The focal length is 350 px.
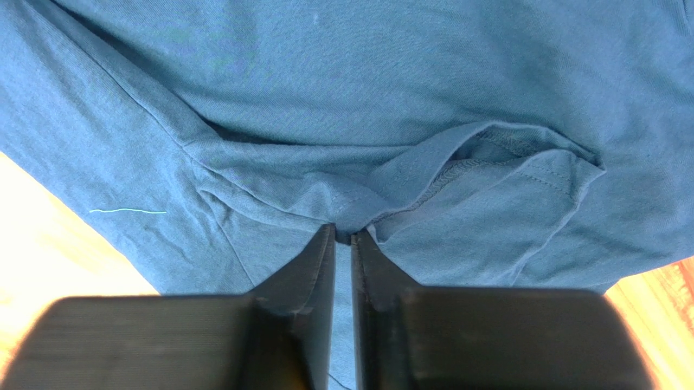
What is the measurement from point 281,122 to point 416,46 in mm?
72

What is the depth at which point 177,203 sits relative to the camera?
187mm

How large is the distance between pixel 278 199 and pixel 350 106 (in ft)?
0.186

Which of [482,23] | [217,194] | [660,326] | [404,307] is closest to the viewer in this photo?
[404,307]

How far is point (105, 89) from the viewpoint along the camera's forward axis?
0.161m

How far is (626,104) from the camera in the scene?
165 mm

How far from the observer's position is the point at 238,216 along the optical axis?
0.187 metres

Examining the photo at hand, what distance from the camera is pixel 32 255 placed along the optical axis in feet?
0.697

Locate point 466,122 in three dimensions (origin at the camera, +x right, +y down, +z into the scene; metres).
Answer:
(0.060, -0.035, 0.170)

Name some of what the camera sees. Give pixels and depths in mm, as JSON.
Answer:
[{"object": "blue t-shirt", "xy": [325, 81], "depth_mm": 164}]

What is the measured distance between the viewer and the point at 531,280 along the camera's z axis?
201 mm

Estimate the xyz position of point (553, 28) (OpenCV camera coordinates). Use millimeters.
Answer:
(93, -73, 153)

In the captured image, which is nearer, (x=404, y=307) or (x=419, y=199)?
(x=404, y=307)

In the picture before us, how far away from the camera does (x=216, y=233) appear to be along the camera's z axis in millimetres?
192

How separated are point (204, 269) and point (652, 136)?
0.244m

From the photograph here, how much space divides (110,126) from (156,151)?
0.077 ft

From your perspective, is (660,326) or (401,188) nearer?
(401,188)

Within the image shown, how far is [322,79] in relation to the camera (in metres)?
0.164
